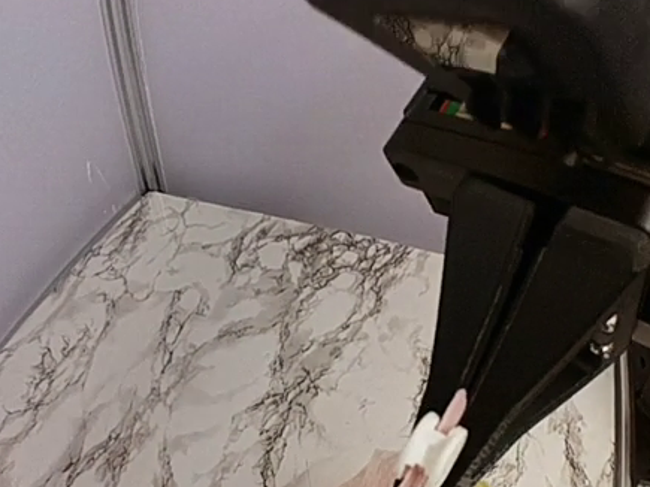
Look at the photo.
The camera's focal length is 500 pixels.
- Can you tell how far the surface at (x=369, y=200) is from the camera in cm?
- 69.6 centimetres
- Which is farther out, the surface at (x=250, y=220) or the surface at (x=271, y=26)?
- The surface at (x=250, y=220)
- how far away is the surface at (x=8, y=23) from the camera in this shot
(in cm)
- 48.0 centimetres
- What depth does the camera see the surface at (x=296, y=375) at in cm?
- 50.6 centimetres
